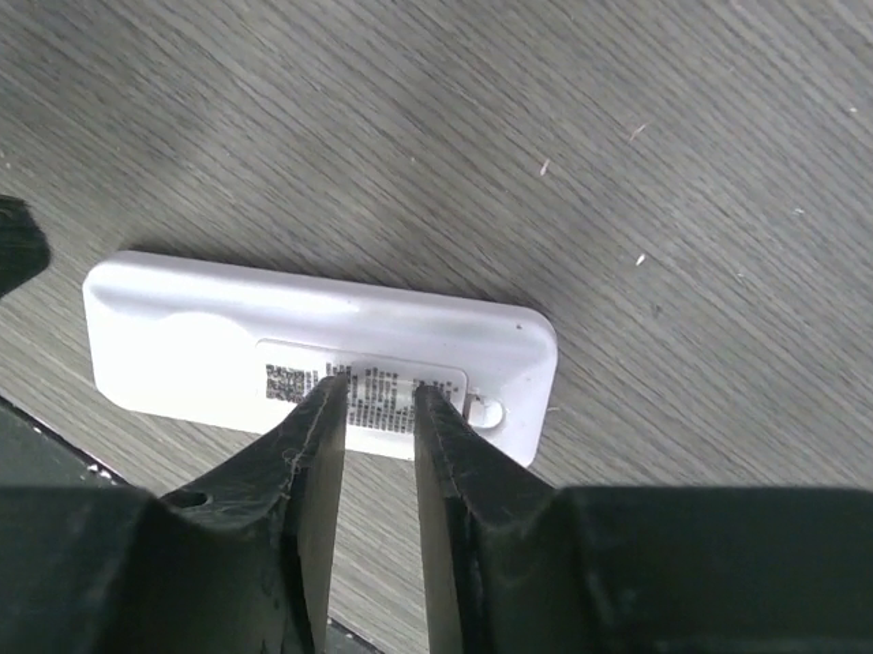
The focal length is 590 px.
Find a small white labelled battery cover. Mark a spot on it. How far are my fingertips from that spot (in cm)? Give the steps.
Where the fingertips would meet: pixel (377, 396), depth ≈ 14.9 cm
Small white labelled battery cover: pixel (218, 337), depth ≈ 16.0 cm
Ahead = object depth - fingertip depth = 16.0 - 14.9 = 1.1 cm
Right of the fingertips ≈ -4.3 cm
Down from the fingertips ≈ -1.5 cm
Total distance = sqrt(ahead^2 + right^2 + down^2) = sqrt(1.1^2 + (-4.3)^2 + (-1.5)^2) = 4.7 cm
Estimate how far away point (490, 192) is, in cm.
15.2
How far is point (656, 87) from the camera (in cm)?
13.6
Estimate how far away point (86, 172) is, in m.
0.168
